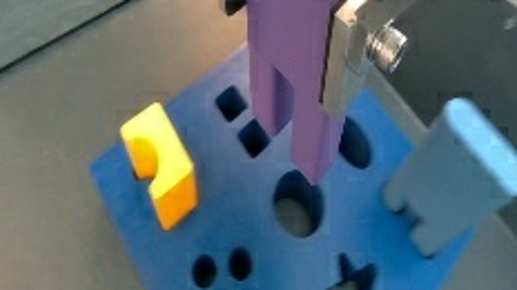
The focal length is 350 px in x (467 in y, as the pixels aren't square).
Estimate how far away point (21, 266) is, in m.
0.284
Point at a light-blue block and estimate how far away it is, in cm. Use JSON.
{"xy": [464, 170], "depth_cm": 21.2}
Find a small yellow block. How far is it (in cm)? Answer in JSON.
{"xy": [154, 148], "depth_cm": 23.6}
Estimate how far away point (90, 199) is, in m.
0.311
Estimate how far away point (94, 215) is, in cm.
30.7
